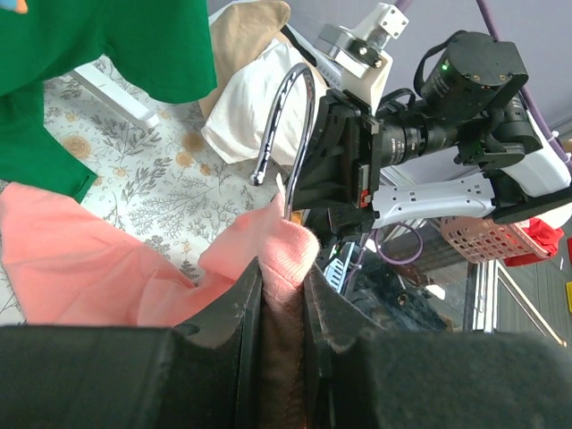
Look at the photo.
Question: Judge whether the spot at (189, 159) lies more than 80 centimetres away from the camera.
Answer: no

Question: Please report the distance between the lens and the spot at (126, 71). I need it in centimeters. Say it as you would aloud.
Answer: forty-five centimetres

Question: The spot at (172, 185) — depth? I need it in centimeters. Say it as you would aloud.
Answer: fifty-seven centimetres

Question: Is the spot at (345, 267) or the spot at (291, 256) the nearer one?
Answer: the spot at (291, 256)

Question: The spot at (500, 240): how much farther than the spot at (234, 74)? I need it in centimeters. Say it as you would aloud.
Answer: twenty-seven centimetres

